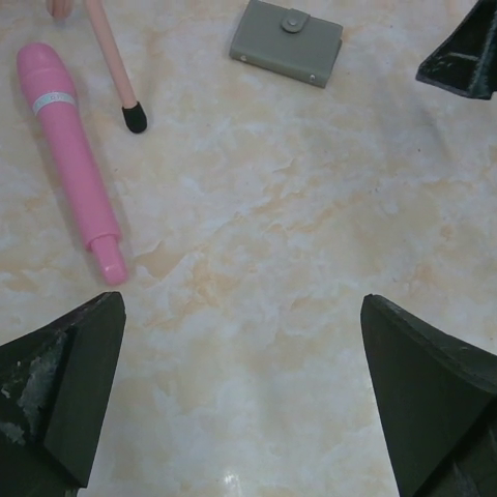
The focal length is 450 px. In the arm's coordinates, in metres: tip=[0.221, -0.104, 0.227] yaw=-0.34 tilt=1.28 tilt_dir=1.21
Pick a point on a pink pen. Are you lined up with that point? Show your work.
Pink pen: pixel (44, 77)
Where the gripper would land if it went straight down: (218, 384)
Offset right in the image ≈ -0.160 m
Offset up in the image ≈ 0.250 m
Image right, in the arm's axes = (cos(yaw), sin(yaw)) = (cos(-0.34), sin(-0.34)) = (0.943, -0.333)
Image up, in the arm's axes = (-sin(yaw), cos(yaw)) = (0.333, 0.943)
Move = offset right × image right + offset up × image up = -0.160 × (0.943, -0.333) + 0.250 × (0.333, 0.943) = (-0.068, 0.289) m
Target = tip + move = (0.221, -0.104) + (-0.068, 0.289) = (0.153, 0.185) m
Length of the move = √((-0.068)² + 0.289²) = 0.297 m
Lined up (within 0.02 m)? 0.297 ≥ 0.02, so no
